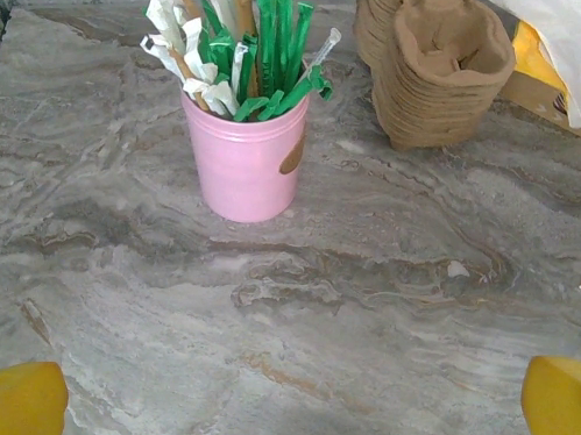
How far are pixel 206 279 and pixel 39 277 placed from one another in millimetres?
162

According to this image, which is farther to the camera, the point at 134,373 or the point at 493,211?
the point at 493,211

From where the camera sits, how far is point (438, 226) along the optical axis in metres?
0.484

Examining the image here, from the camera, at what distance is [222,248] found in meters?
0.461

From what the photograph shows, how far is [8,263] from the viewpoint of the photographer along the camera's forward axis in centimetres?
44.3

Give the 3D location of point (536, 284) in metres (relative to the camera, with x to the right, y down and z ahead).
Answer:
(0.246, 0.067, 0.458)

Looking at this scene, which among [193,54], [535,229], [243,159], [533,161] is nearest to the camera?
[193,54]

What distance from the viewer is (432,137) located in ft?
1.542

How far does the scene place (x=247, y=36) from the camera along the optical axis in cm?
30.3

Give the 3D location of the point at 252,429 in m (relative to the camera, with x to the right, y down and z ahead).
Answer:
(-0.032, 0.179, 0.384)

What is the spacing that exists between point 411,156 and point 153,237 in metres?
0.300

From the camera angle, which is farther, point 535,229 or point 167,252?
point 535,229

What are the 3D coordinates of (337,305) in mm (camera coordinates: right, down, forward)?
(44, 84, 438)

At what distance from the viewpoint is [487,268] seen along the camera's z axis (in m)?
0.464

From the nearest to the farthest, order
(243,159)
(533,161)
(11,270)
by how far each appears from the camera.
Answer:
(243,159) < (11,270) < (533,161)

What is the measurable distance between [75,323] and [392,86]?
0.373 m

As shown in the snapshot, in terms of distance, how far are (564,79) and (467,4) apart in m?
0.161

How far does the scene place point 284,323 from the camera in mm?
428

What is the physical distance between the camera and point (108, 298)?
431 millimetres

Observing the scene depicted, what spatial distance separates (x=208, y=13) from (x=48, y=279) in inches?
11.44

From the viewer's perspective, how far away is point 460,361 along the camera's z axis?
41.9 cm

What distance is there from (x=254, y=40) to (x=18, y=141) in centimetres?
35.5
